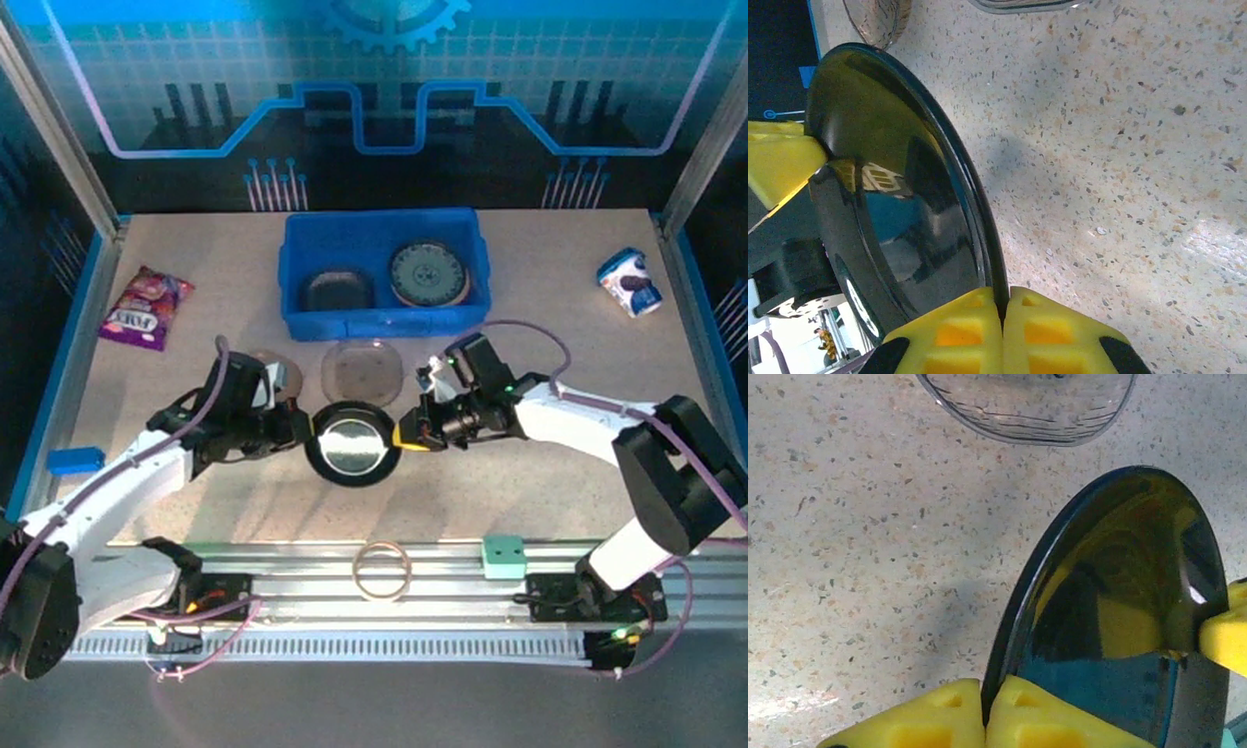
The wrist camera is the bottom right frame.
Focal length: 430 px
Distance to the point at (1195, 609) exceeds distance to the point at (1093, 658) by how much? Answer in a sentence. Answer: The camera's distance to the point at (1195, 609) is greater than its distance to the point at (1093, 658) by 2.9 cm.
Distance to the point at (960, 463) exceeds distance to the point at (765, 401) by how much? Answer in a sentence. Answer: The camera's distance to the point at (960, 463) is greater than its distance to the point at (765, 401) by 4.9 cm.
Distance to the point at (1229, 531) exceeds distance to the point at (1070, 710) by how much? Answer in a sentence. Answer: The camera's distance to the point at (1229, 531) is greater than its distance to the point at (1070, 710) by 27.1 cm.
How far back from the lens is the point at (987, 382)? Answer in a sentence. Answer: The z-distance from the camera to the point at (987, 382) is 18.7 cm.
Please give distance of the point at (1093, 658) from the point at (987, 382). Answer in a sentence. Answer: The distance separating the point at (1093, 658) and the point at (987, 382) is roughly 12.6 cm.
